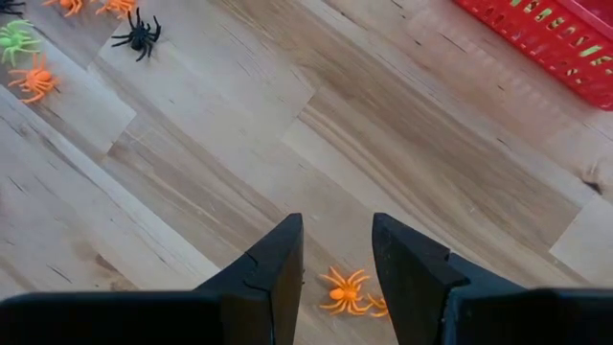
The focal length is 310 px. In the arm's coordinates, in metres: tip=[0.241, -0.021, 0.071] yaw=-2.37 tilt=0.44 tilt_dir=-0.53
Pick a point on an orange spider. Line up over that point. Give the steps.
Orange spider: pixel (36, 82)
Spot straight below the gripper: (347, 213)
Error right in the image ≈ -0.211 m
Error up in the image ≈ 0.087 m
Image right, in the arm's axes = (cos(yaw), sin(yaw)) = (cos(-2.37), sin(-2.37)) = (-0.717, -0.697)
Image up, in the arm's axes = (-sin(yaw), cos(yaw)) = (0.697, -0.717)
Move = error right × image right + error up × image up = -0.211 × (-0.717, -0.697) + 0.087 × (0.697, -0.717) = (0.212, 0.085) m
New position = tip + move = (0.241, -0.021) + (0.212, 0.085) = (0.453, 0.064) m
Length of the move = √(0.212² + 0.085²) = 0.228 m
Lined up before moving (within 0.02 m)? 0.228 ≥ 0.02, so no
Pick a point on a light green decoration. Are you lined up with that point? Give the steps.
Light green decoration: pixel (15, 38)
Spot straight below the gripper: (347, 213)
Error right in the image ≈ -0.229 m
Error up in the image ≈ 0.118 m
Image right, in the arm's axes = (cos(yaw), sin(yaw)) = (cos(-2.37), sin(-2.37)) = (-0.717, -0.697)
Image up, in the arm's axes = (-sin(yaw), cos(yaw)) = (0.697, -0.717)
Move = error right × image right + error up × image up = -0.229 × (-0.717, -0.697) + 0.118 × (0.697, -0.717) = (0.246, 0.075) m
New position = tip + move = (0.241, -0.021) + (0.246, 0.075) = (0.487, 0.054) m
Length of the move = √(0.246² + 0.075²) = 0.257 m
Lined up (within 0.02 m)? 0.257 ≥ 0.02, so no
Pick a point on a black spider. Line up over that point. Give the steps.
Black spider: pixel (141, 39)
Spot straight below the gripper: (347, 213)
Error right in the image ≈ -0.137 m
Error up in the image ≈ 0.115 m
Image right, in the arm's axes = (cos(yaw), sin(yaw)) = (cos(-2.37), sin(-2.37)) = (-0.717, -0.697)
Image up, in the arm's axes = (-sin(yaw), cos(yaw)) = (0.697, -0.717)
Move = error right × image right + error up × image up = -0.137 × (-0.717, -0.697) + 0.115 × (0.697, -0.717) = (0.178, 0.013) m
New position = tip + move = (0.241, -0.021) + (0.178, 0.013) = (0.419, -0.008) m
Length of the move = √(0.178² + 0.013²) = 0.178 m
Lined up before moving (within 0.02 m)? 0.178 ≥ 0.02, so no
